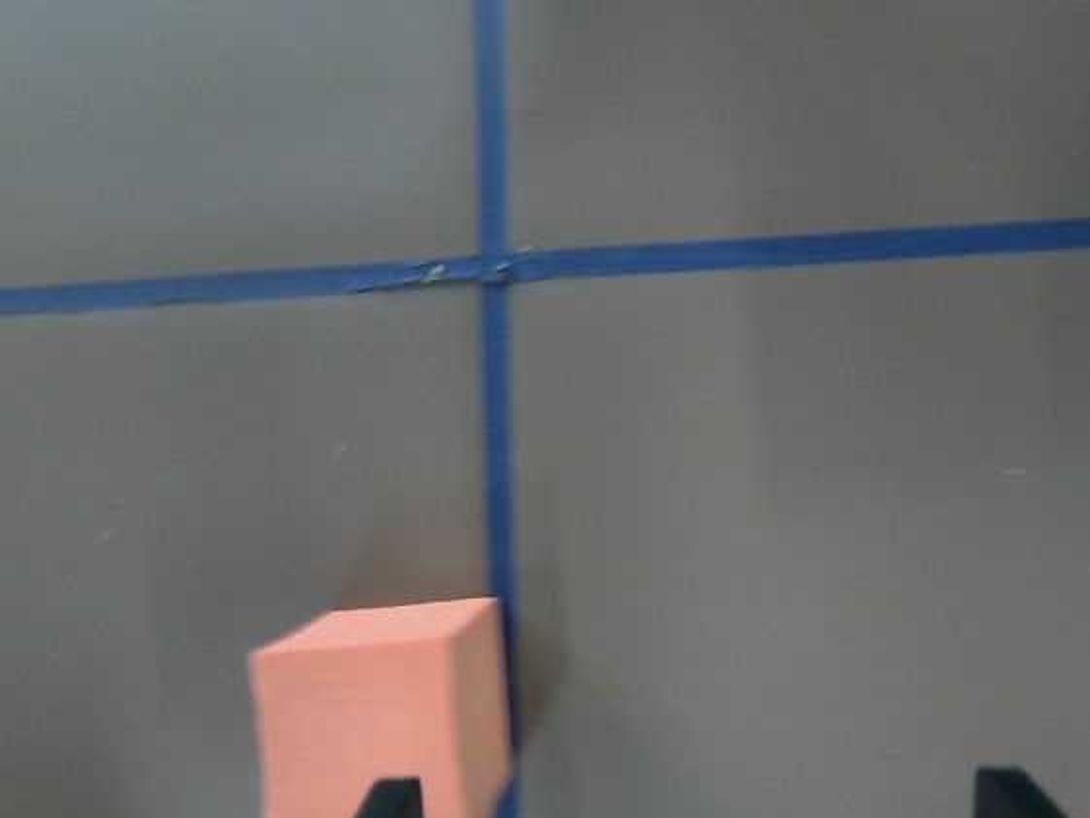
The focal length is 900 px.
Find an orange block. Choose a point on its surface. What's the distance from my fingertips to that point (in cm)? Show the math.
Where the fingertips would meet: pixel (692, 791), depth ≈ 16.0 cm
Orange block: pixel (374, 694), depth ≈ 25.7 cm
Ahead = object depth - fingertip depth = 25.7 - 16.0 = 9.7 cm
Right of the fingertips ≈ -8.3 cm
Down from the fingertips ≈ 0.7 cm
Total distance = sqrt(ahead^2 + right^2 + down^2) = sqrt(9.7^2 + (-8.3)^2 + 0.7^2) = 12.8 cm
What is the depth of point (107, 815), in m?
0.325
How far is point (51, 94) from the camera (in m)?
0.310
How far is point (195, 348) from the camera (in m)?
0.313
